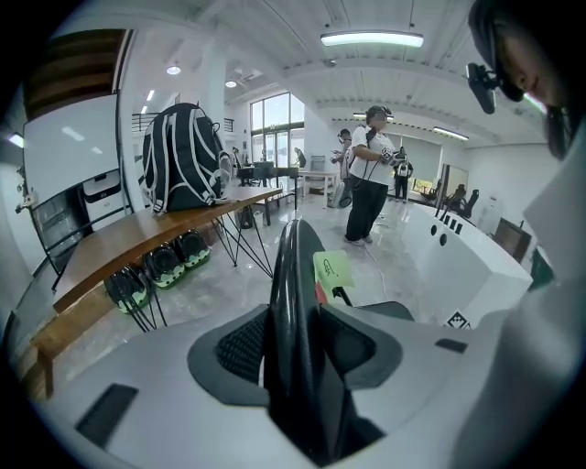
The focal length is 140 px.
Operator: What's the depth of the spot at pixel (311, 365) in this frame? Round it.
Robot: It's roughly 8 cm from the lens.
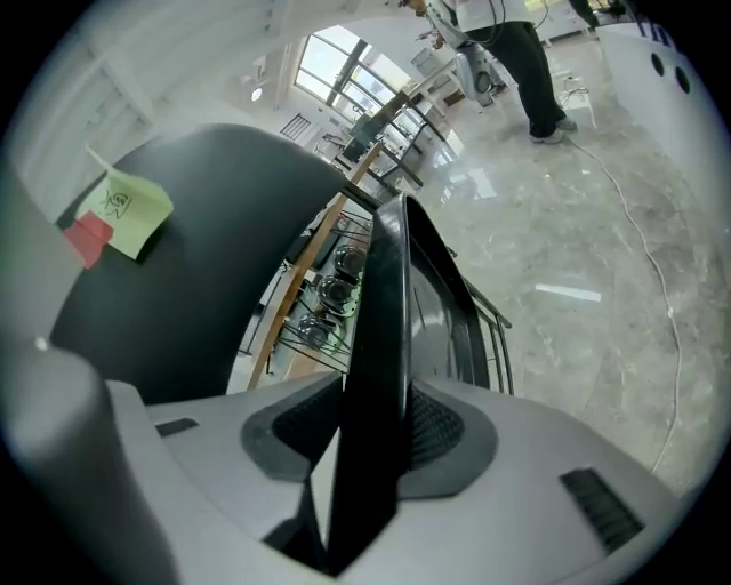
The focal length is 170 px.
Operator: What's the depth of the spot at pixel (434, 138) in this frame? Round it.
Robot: It's roughly 208 cm from the lens.
